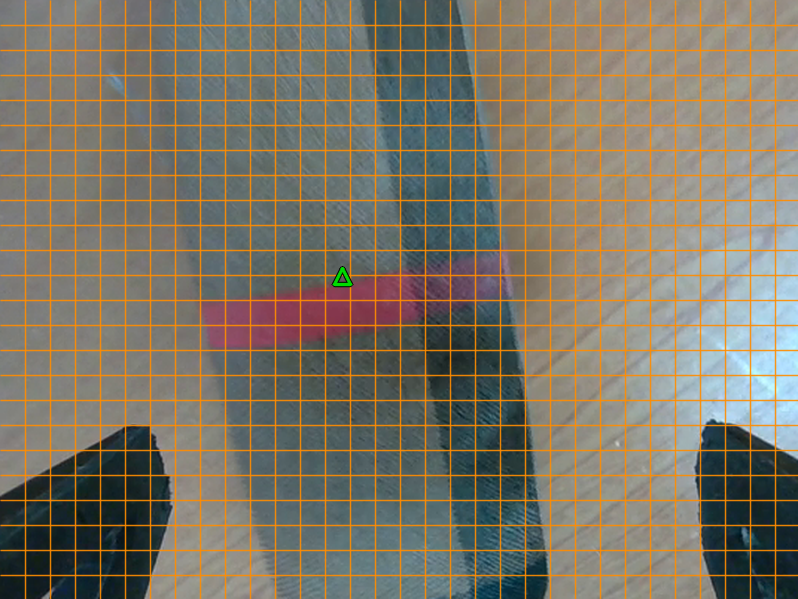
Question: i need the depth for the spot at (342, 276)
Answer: 12.4 cm

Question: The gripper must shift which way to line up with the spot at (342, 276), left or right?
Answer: left

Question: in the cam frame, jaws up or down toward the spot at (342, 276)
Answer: up

